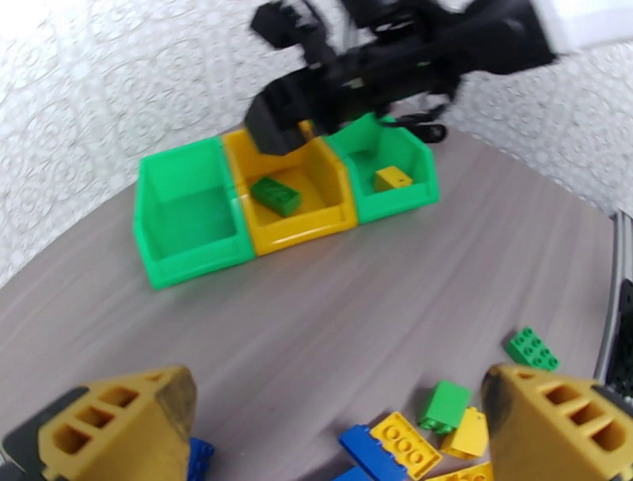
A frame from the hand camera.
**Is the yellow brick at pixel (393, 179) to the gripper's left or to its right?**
right

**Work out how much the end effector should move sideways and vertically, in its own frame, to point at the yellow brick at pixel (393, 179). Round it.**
8 centimetres right / 5 centimetres down

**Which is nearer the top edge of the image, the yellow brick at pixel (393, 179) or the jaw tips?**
the yellow brick at pixel (393, 179)

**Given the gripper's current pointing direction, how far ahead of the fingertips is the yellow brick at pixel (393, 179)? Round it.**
about 35 centimetres

